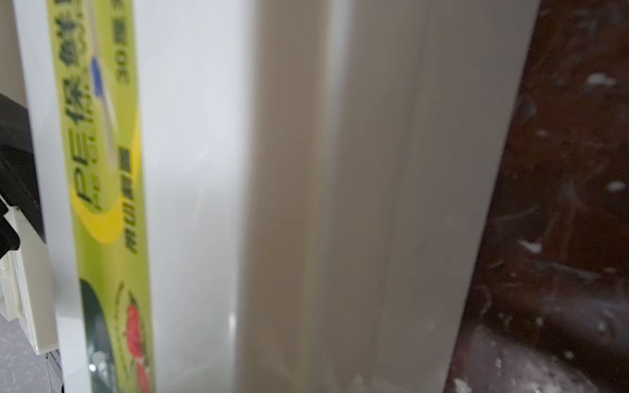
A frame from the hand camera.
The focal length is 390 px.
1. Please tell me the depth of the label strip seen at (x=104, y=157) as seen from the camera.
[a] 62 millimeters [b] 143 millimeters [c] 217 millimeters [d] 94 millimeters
[a] 62 millimeters
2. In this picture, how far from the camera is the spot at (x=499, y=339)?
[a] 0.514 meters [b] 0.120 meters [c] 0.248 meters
[b] 0.120 meters
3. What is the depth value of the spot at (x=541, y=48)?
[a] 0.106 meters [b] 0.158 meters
[a] 0.106 meters
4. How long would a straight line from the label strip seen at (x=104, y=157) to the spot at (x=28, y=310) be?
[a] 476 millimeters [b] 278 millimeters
[b] 278 millimeters
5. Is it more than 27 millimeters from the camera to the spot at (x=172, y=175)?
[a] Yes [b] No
[a] Yes
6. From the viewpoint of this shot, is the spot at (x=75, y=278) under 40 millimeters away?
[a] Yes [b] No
[b] No
